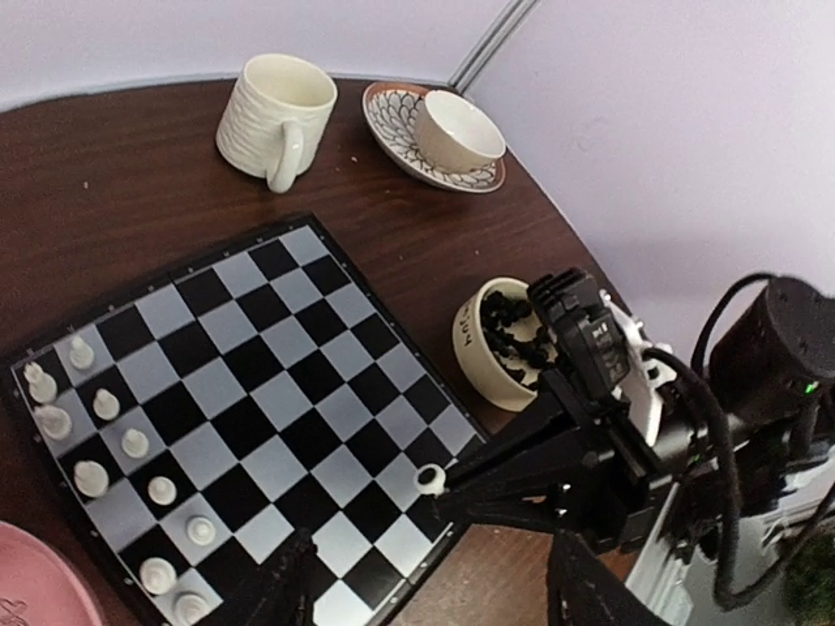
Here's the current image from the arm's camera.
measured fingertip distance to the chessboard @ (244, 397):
21 cm
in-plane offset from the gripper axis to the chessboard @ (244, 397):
left by 12 cm, then down by 6 cm
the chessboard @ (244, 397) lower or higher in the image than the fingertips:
higher
